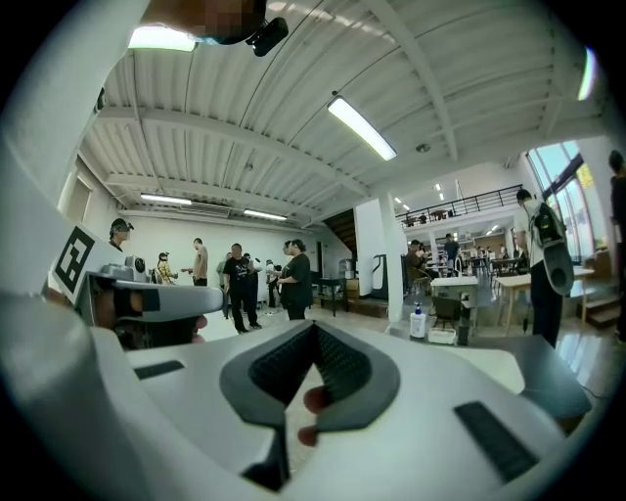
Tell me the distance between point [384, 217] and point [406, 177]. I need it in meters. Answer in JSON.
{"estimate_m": 0.87}

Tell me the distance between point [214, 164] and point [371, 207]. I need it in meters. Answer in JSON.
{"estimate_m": 3.41}

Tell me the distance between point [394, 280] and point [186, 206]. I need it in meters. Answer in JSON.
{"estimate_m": 4.84}

